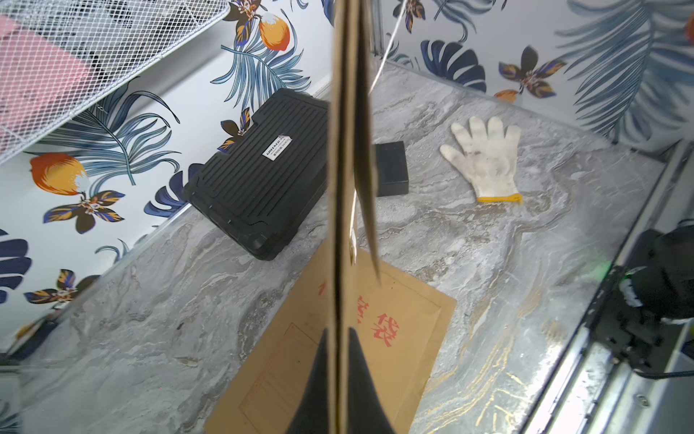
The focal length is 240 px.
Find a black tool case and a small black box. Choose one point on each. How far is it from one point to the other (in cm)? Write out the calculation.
Black tool case: at (256, 188), depth ≈ 49.2 cm
Small black box: at (391, 161), depth ≈ 50.1 cm
Difference in the image plane ≈ 28.0 cm
Depth difference = 50.1 − 49.2 = 0.9 cm
Straight-line distance = √(difference in the image plane² + depth difference²) = √(28.0² + 0.9²) = 28.0 cm
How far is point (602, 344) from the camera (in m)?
0.329
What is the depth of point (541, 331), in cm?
35.2
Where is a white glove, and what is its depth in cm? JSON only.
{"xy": [485, 165], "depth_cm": 49.4}
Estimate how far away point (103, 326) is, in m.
0.494
